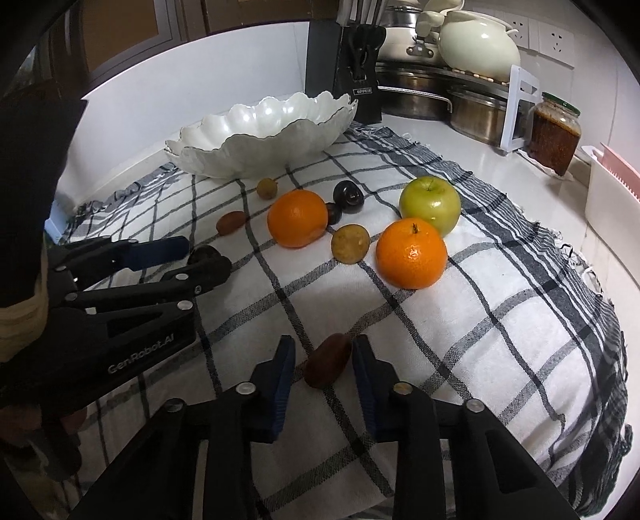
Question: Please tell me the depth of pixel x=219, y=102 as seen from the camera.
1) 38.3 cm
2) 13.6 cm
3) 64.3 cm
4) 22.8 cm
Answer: 1)

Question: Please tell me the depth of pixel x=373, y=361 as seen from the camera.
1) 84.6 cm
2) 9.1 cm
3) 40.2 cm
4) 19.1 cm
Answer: 2)

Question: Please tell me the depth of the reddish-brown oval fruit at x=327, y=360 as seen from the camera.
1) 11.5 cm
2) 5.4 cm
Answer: 1)

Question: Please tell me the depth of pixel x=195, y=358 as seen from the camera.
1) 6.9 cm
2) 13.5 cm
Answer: 2)

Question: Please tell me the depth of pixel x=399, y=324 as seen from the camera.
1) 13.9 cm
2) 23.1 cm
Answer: 1)

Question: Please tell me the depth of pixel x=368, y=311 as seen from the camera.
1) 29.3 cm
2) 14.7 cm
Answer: 2)

